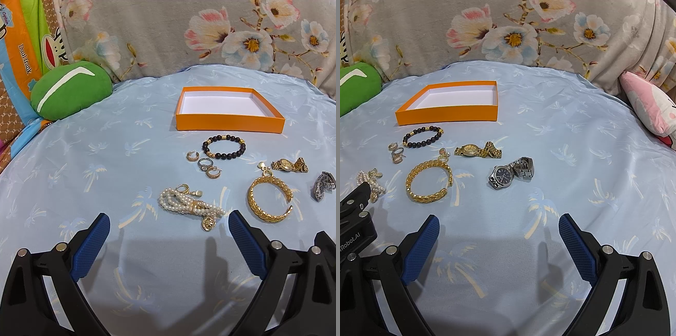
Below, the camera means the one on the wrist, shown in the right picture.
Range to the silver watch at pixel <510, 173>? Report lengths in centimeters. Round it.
About 19 cm.

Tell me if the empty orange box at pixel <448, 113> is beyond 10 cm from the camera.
Yes

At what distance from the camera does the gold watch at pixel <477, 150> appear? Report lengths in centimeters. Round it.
Roughly 21 cm from the viewpoint.

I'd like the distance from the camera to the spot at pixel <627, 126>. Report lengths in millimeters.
384 mm, roughly.

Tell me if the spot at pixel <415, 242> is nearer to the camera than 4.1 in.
Yes

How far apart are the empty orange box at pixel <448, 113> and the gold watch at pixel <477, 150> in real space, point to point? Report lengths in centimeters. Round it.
Somewhere around 12 cm.

